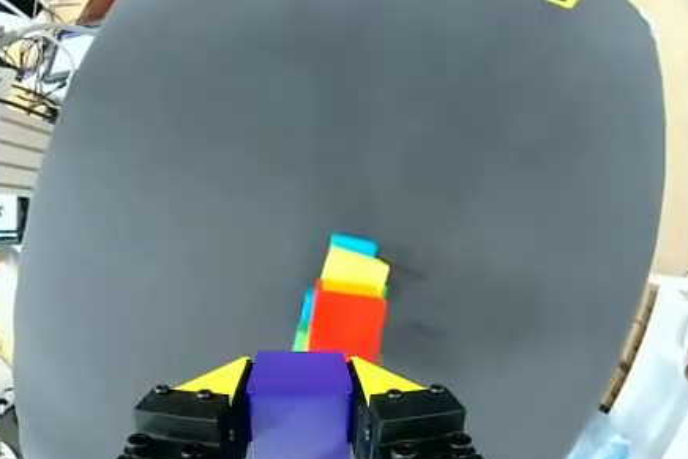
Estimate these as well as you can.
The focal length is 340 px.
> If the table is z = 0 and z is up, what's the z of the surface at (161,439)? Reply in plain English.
It's 19.3 centimeters up.
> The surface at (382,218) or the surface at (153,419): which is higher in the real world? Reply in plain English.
It's the surface at (153,419).
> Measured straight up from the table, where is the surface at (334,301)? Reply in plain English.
It's 11.8 centimeters up.
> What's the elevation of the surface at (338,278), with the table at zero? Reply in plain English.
Its height is 8.7 centimeters.
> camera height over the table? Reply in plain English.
The camera is at 25.1 centimeters.
